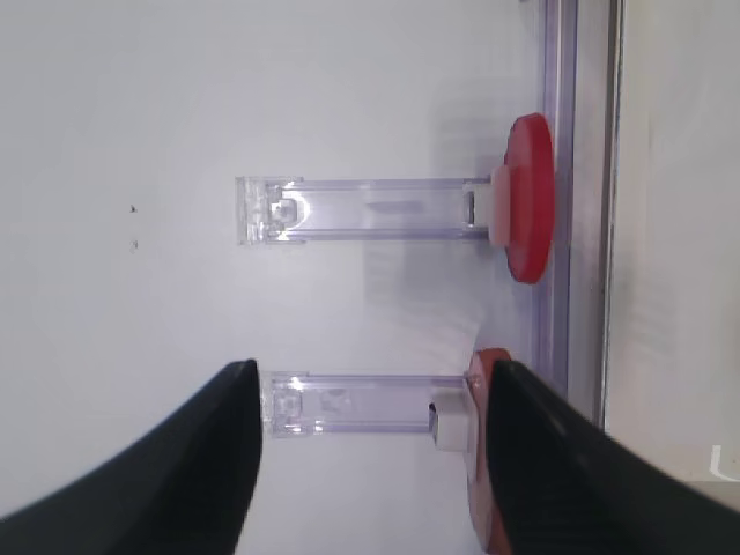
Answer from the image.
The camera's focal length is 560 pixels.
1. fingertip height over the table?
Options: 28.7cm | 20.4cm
20.4cm
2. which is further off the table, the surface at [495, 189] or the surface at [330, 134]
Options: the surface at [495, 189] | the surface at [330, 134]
the surface at [495, 189]
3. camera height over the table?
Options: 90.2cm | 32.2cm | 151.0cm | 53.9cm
32.2cm
